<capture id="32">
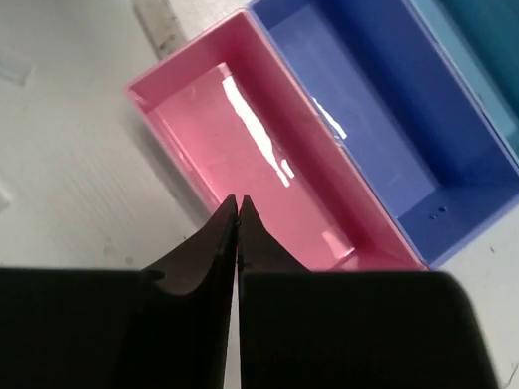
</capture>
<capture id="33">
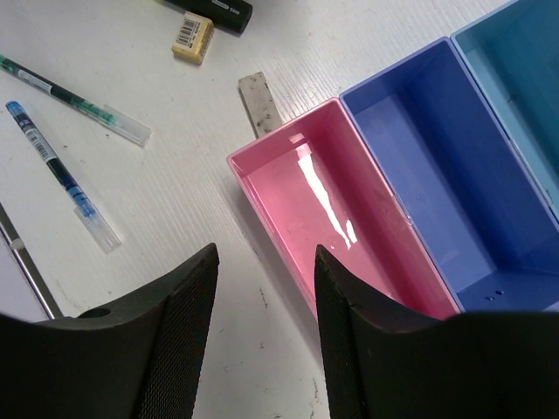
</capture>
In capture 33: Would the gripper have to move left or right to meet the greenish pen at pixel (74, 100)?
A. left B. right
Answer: A
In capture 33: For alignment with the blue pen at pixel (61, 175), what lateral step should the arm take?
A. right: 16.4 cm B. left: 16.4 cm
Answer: B
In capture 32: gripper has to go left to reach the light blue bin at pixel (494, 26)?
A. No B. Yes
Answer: A
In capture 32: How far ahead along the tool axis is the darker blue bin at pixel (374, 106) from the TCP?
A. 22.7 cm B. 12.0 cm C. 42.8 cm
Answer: B
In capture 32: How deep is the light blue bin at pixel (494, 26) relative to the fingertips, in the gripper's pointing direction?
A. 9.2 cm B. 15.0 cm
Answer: B
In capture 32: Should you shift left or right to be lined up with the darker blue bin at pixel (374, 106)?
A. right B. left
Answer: A
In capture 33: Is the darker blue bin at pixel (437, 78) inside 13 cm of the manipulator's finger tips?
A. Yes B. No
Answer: B
